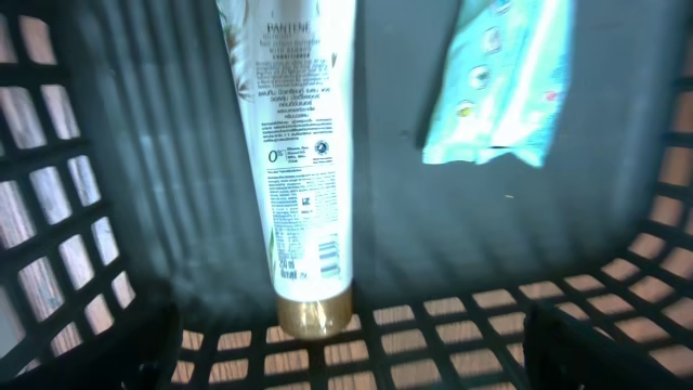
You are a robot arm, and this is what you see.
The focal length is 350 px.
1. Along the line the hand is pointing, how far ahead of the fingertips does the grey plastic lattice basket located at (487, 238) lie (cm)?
14.8
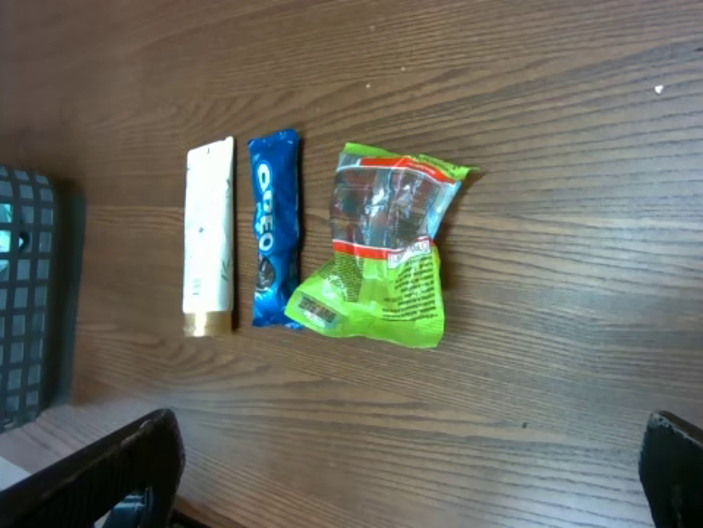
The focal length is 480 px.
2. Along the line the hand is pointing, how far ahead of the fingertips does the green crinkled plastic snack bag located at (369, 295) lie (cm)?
26.7
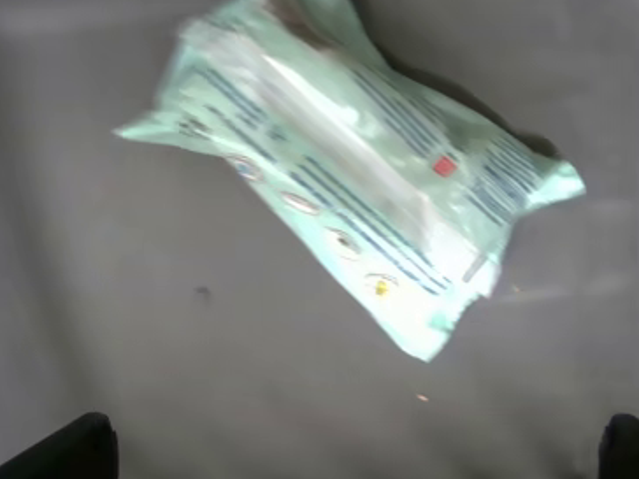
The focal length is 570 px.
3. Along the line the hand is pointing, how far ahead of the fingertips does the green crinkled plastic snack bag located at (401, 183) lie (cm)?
8.9
